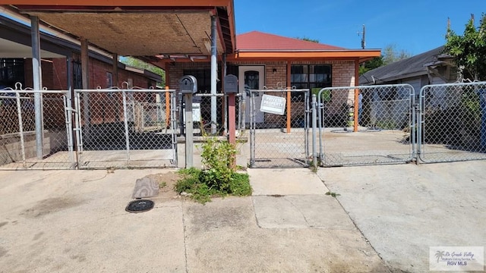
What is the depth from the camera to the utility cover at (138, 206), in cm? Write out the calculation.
Edge pixels: (125, 207), (154, 204)
Actual span parallel to the image plane ≈ 38.4 cm
Apparent span = √((154 - 125)² + (207 - 204)²) = 29 px
Focal length ≈ 330 px
Distance from the camera = focal length × actual span / apparent span = 330 × 38.4 / 29 = 437.0 cm
